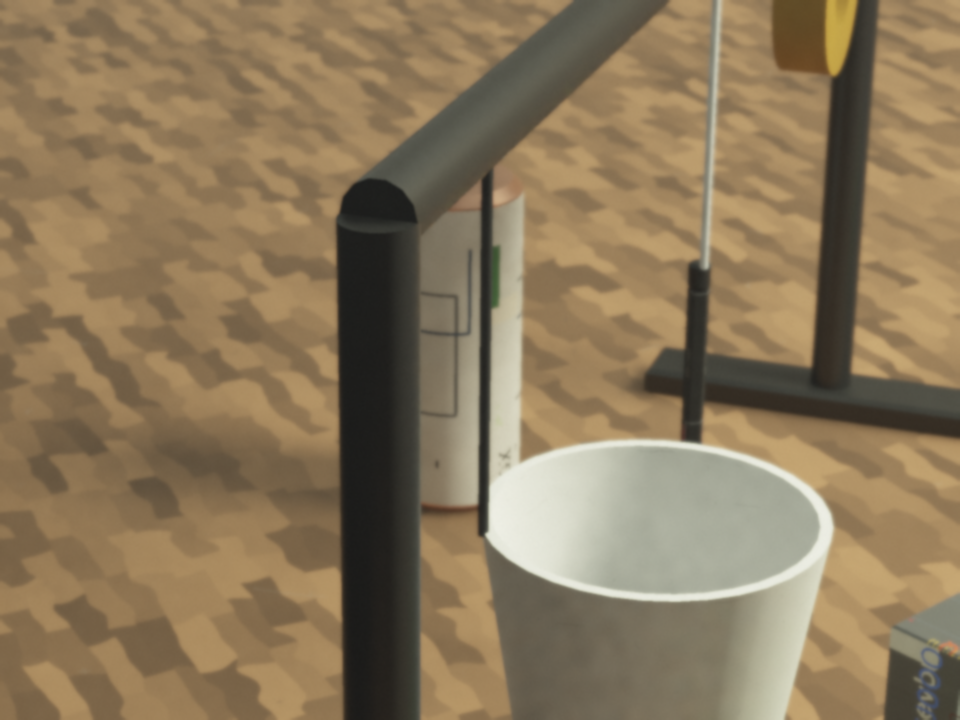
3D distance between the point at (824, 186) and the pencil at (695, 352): 244 millimetres
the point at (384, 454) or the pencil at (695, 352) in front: The point at (384, 454)
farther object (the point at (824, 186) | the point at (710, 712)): The point at (824, 186)
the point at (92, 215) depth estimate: 1306 millimetres
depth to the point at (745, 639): 603 millimetres
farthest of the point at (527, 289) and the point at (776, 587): The point at (527, 289)
